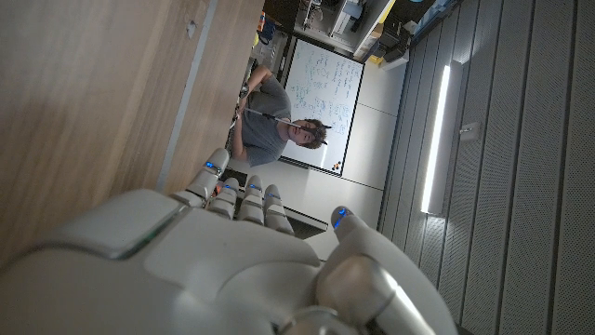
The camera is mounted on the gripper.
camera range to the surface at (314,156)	213 cm
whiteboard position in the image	(321,103)
